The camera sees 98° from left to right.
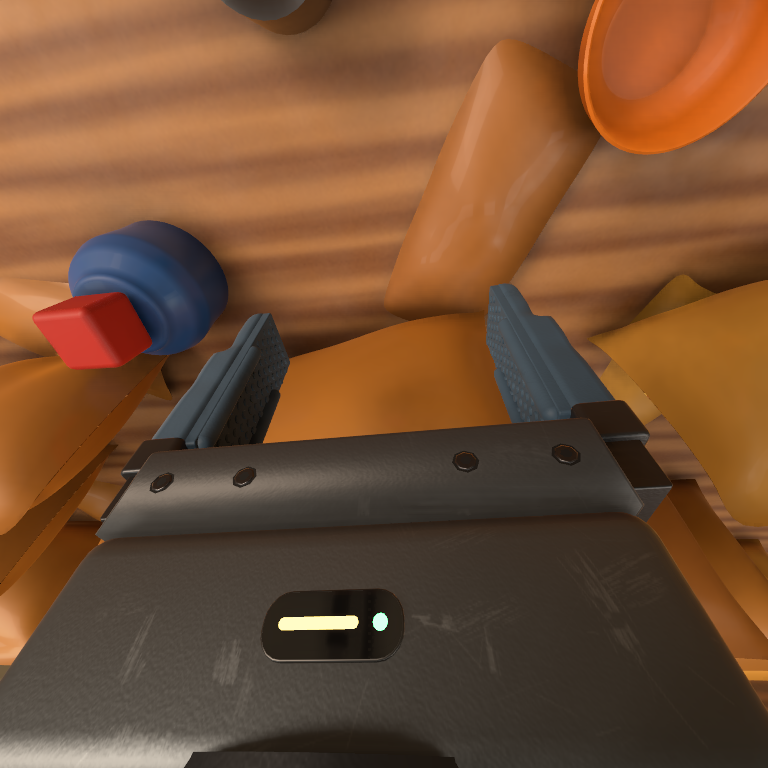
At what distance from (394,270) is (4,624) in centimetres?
81.1

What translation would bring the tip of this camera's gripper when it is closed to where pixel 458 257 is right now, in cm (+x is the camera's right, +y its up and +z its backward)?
(6.7, 8.6, -14.3)

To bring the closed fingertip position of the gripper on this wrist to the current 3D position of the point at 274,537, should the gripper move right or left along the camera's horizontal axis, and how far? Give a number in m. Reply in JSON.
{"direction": "left", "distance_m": 0.017}

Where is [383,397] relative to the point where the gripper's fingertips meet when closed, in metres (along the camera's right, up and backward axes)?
(0.001, -0.035, -0.078)

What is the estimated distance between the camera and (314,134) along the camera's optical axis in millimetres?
262

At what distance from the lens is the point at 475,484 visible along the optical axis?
5.8 cm

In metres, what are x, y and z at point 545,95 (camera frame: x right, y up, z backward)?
(0.113, 0.201, -0.231)

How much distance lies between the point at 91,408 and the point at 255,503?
1.095ft

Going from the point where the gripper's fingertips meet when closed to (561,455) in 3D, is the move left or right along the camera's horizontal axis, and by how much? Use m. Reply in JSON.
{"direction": "right", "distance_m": 0.033}

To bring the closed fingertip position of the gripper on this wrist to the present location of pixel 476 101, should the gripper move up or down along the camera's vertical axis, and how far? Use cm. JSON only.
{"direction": "up", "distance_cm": 17.9}

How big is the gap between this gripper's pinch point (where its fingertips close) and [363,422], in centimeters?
8.7

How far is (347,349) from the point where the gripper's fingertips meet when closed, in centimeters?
15.2

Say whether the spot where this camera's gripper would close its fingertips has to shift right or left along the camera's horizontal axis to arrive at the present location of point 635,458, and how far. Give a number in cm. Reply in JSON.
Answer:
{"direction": "right", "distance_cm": 5.3}

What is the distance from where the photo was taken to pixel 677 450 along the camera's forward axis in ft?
1.605

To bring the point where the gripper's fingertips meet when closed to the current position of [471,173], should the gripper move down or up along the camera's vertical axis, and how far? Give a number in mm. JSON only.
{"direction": "up", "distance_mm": 137}

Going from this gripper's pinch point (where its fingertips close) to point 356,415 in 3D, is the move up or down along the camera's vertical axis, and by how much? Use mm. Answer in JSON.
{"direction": "down", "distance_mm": 47}

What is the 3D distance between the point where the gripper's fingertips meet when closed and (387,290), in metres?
0.204

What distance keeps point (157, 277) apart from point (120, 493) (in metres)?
0.250

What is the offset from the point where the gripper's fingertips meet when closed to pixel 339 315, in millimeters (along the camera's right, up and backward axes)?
(-48, 49, -212)

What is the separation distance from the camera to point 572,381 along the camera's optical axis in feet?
0.284
